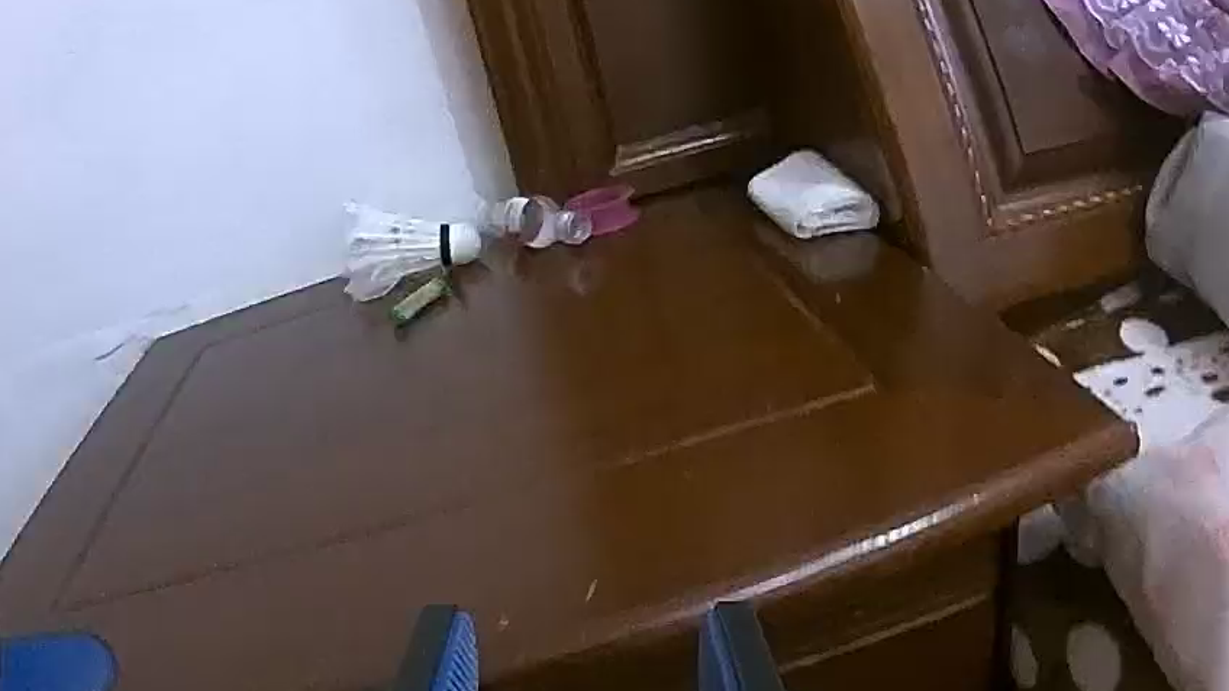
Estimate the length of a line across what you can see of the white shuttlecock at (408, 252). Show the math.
Actual span ≈ 8.1 cm
Endpoints: (345, 252), (480, 252)
Apparent span = 480 - 345 = 135 px
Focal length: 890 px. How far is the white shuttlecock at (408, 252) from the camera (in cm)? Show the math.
Depth = focal length × actual span / apparent span = 890 × 8.1 / 135 = 53.4 cm
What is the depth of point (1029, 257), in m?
0.401
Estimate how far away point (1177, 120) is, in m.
0.399
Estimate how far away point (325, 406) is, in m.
0.408
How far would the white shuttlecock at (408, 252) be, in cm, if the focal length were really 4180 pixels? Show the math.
Depth = focal length × actual span / apparent span = 4180 × 8.1 / 135 = 250.8 cm
